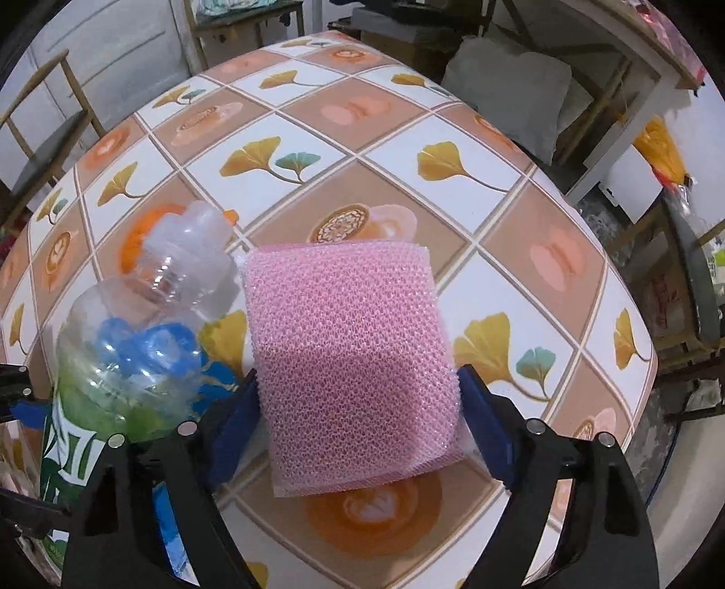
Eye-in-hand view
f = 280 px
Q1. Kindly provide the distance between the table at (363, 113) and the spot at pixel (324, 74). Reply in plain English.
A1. Best guess: 95 millimeters.

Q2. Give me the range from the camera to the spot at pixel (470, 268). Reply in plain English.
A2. The camera is 152 millimeters from the spot at pixel (470, 268).

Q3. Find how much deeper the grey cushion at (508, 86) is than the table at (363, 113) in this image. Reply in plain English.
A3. Looks like 480 millimeters.

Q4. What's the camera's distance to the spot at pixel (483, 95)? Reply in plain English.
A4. 751 millimeters, roughly.

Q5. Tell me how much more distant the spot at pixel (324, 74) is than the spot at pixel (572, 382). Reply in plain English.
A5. By about 92 millimeters.

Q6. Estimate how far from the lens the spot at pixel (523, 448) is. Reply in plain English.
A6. I'd estimate 64 millimeters.

